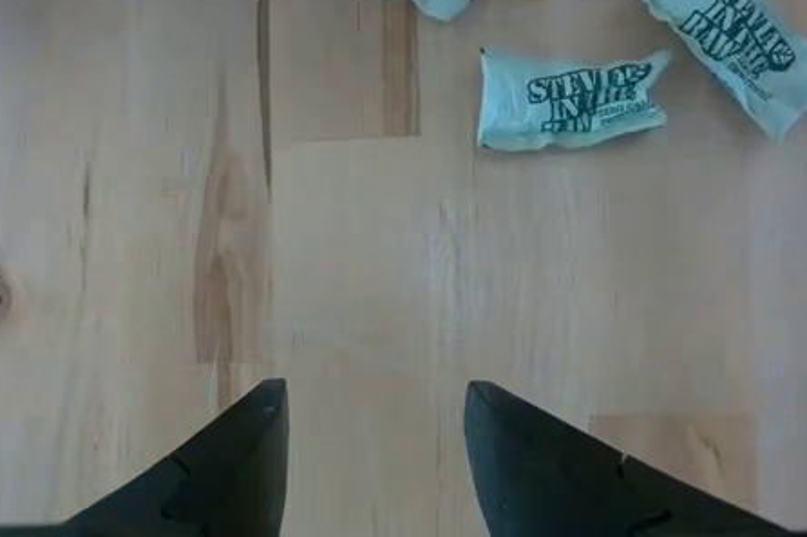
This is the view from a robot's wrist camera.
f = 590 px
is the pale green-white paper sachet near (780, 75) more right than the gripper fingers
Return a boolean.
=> true
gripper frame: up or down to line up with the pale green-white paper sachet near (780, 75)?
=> up
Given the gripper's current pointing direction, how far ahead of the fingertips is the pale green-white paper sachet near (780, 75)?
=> 2.8in
